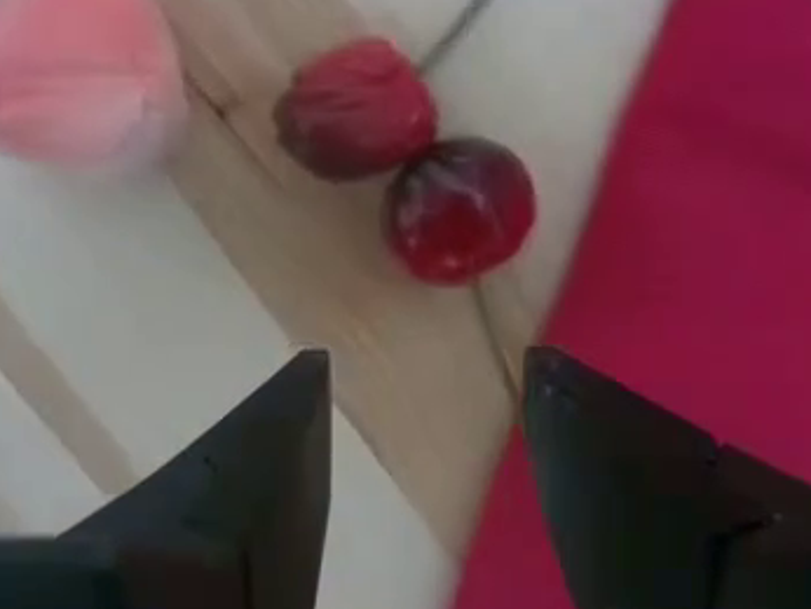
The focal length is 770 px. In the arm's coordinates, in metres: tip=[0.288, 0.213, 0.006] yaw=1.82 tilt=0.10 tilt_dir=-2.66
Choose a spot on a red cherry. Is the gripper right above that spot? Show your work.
Red cherry: at (460, 195)
Where the gripper would land: (425, 337)
Gap right in the image ≈ 0.004 m
Gap up in the image ≈ 0.025 m
Image right, in the arm's axes = (cos(yaw), sin(yaw)) = (cos(1.82), sin(1.82)) = (-0.247, 0.969)
Image up, in the arm's axes = (-sin(yaw), cos(yaw)) = (-0.969, -0.247)
Move = gap right × image right + gap up × image up = 0.004 × (-0.247, 0.969) + 0.025 × (-0.969, -0.247) = (-0.025, -0.002) m
Goal = tip + move = (0.288, 0.213) + (-0.025, -0.002) = (0.263, 0.211) m
Distance to move = √((-0.025)² + (-0.002)²) = 0.025 m
Lined up (within 0.02 m)? 0.025 ≥ 0.02, so no
